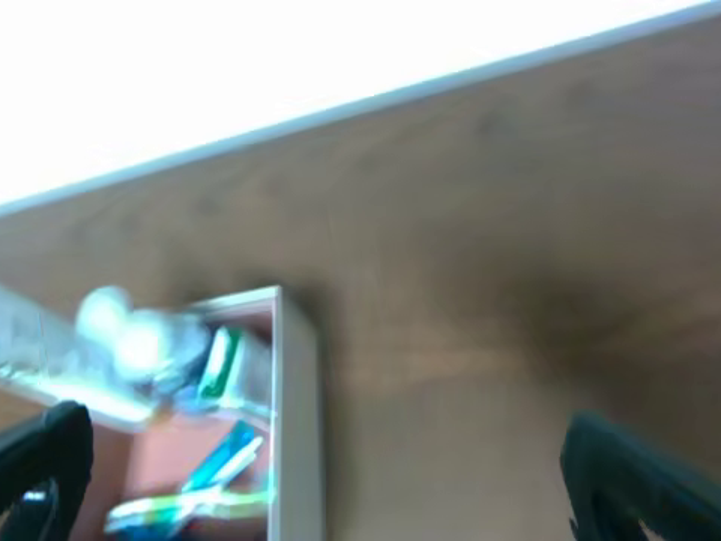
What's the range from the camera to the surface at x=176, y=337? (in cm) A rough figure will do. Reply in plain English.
The z-distance from the camera to the surface at x=176, y=337 is 34 centimeters.
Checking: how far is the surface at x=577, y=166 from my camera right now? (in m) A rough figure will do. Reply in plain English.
The estimated depth of the surface at x=577, y=166 from the camera is 0.46 meters.
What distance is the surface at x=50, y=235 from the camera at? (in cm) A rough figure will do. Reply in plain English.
The depth of the surface at x=50, y=235 is 64 centimeters.
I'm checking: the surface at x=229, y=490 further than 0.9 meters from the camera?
No
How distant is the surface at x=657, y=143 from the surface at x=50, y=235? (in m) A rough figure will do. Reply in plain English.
From the surface at x=50, y=235 to the surface at x=657, y=143 it is 0.72 meters.
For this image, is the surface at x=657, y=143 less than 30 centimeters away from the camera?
No
